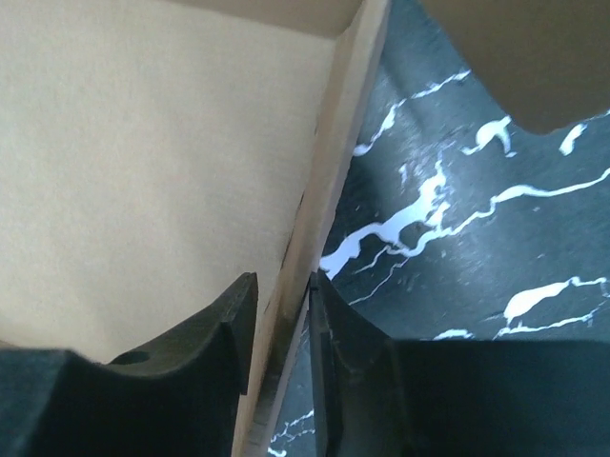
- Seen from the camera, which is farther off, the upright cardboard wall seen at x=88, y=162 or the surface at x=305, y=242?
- I'd go with the upright cardboard wall seen at x=88, y=162.
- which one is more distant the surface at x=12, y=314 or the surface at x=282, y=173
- The surface at x=12, y=314, I'd say.
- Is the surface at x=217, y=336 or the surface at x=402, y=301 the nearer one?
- That's the surface at x=217, y=336.
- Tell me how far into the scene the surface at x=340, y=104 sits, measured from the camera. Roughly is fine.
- Close to 6 inches.
